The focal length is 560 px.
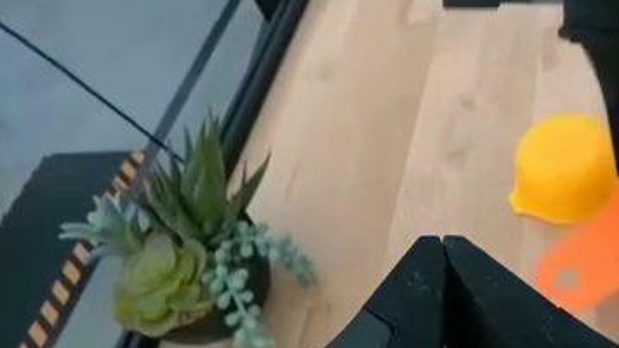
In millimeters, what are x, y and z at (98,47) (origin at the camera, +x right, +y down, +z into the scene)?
(-914, -556, 2629)

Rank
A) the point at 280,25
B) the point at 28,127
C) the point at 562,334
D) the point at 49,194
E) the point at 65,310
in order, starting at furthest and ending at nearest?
the point at 28,127
the point at 49,194
the point at 65,310
the point at 280,25
the point at 562,334

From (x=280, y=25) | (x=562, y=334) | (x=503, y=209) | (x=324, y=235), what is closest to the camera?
(x=562, y=334)

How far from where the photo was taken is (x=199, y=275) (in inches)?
13.89

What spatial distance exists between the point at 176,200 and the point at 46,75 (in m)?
2.614

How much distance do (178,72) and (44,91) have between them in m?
0.733

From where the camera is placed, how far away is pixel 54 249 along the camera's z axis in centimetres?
187.6

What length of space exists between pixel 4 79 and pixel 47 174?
93.1 centimetres

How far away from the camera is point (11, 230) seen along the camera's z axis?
2040 millimetres

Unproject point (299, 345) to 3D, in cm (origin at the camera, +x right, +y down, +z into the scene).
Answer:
(-0.5, 11.3, 37.5)

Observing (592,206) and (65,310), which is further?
(65,310)

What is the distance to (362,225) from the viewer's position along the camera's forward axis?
0.412 metres

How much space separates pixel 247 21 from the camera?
2.271 meters

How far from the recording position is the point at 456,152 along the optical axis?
16.38 inches

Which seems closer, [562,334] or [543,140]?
[562,334]

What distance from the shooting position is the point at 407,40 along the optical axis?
515 mm

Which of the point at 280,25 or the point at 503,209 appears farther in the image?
the point at 280,25

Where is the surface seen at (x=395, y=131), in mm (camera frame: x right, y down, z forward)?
(71, -35, 454)

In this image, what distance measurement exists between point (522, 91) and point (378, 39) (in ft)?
0.532

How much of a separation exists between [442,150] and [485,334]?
36.0cm

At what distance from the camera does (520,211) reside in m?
0.362

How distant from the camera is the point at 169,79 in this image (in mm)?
2249

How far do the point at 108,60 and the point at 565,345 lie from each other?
104.86 inches
